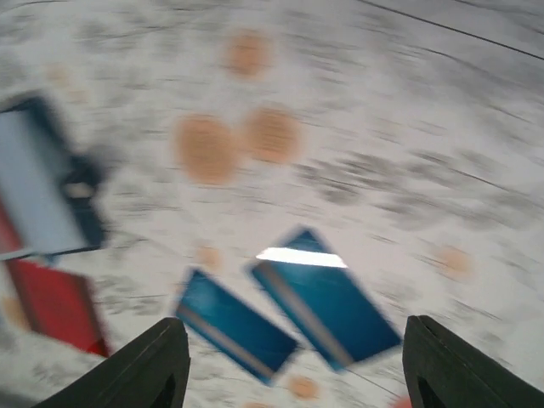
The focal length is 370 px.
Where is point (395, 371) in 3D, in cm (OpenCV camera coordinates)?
(7.0, 9.5, 20.0)

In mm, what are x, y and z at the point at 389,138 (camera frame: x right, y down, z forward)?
(51, -29, 157)

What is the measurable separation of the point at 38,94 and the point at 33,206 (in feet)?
0.248

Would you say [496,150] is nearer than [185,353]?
No

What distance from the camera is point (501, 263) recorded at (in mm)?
156

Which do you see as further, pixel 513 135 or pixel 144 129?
pixel 144 129

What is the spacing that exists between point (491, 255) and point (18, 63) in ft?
0.943

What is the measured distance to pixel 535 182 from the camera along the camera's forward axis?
0.456 ft

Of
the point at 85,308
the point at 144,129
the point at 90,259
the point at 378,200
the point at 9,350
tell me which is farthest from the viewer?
the point at 9,350

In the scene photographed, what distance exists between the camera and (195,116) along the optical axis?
0.194 metres

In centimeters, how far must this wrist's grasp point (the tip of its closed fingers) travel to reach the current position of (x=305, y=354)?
14.2

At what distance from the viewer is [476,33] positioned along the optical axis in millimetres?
130

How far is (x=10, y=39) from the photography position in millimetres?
228

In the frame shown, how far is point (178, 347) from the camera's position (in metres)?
0.090

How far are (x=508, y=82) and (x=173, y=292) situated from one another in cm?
22.4

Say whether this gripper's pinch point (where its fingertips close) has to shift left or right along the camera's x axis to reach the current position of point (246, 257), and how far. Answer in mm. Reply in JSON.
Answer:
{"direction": "left", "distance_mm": 22}

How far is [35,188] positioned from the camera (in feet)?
0.820

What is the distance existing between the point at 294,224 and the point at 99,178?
0.443 feet

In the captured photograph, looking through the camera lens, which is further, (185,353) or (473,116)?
(473,116)

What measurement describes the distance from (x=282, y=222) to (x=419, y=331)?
0.116m

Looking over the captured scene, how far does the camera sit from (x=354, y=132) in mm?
162

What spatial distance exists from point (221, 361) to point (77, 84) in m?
0.202

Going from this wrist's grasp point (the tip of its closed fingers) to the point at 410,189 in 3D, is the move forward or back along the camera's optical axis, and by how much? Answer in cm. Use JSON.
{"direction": "forward", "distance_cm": 6.6}

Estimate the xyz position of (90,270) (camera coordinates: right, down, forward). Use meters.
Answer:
(-0.137, 0.051, 0.283)

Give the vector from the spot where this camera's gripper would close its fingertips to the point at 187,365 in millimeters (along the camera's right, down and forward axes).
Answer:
(-30, 8, 3)

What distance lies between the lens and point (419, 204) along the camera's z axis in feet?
0.530

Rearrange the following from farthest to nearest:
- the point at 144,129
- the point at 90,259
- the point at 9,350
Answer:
the point at 9,350
the point at 90,259
the point at 144,129
